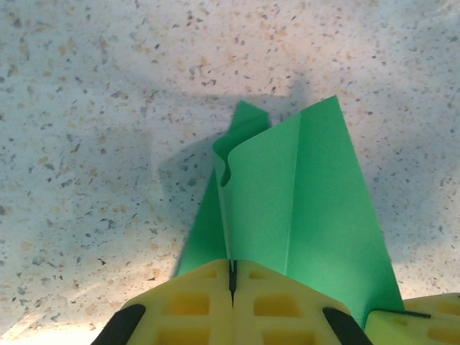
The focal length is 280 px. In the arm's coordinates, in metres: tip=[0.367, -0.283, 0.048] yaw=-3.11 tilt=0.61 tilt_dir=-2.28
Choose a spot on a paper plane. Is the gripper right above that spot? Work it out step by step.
Paper plane: at (302, 202)
Going straight down, the gripper lands at: (201, 246)
Gap right in the picture ≈ 0.049 m
Gap up in the picture ≈ 0.017 m
Picture right, in the arm's axes = (cos(yaw), sin(yaw)) = (cos(-3.11), sin(-3.11)) = (-1.000, -0.032)
Picture up, in the arm's axes = (-sin(yaw), cos(yaw)) = (0.032, -1.000)
Move = gap right × picture right + gap up × picture up = 0.049 × (-1.000, -0.032) + 0.017 × (0.032, -1.000) = (-0.048, -0.019) m
New position = tip + move = (0.367, -0.283) + (-0.048, -0.019) = (0.319, -0.302) m
Distance to move = √((-0.048)² + (-0.019)²) = 0.052 m
Lined up (within 0.02 m)? 0.052 ≥ 0.02, so no
